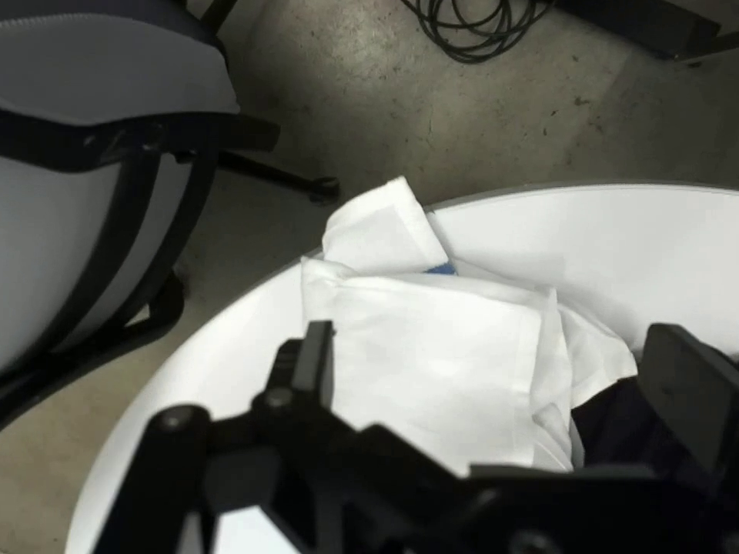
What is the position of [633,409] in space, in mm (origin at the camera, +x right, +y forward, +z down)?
(186, 395, 94)

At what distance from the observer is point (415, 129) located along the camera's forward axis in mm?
1200

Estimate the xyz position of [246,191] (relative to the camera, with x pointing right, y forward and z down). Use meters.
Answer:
(-0.276, 1.276, -0.193)

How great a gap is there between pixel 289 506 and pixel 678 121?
4.152 ft

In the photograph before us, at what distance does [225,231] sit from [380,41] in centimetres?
54.0

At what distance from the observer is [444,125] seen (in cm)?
119.1

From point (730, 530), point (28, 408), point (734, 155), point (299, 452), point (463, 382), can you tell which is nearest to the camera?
point (730, 530)

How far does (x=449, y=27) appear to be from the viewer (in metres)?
1.134

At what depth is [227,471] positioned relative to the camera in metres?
0.110

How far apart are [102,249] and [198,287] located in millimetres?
707

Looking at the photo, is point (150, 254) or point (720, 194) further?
point (150, 254)

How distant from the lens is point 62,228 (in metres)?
0.537

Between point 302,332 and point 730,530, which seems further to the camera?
point 302,332

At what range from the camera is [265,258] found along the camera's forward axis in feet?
4.312

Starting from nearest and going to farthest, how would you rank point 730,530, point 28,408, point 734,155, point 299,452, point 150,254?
point 730,530 < point 299,452 < point 28,408 < point 150,254 < point 734,155

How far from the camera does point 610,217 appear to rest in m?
0.380

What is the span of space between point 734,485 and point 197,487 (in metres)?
0.084

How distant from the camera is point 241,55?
1.195m

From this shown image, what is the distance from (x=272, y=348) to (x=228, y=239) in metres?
0.925

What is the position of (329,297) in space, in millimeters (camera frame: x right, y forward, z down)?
(-26, 378, 14)

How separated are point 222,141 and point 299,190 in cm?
49.2

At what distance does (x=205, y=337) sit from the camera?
43.6 centimetres

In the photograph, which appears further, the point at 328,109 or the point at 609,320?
the point at 328,109
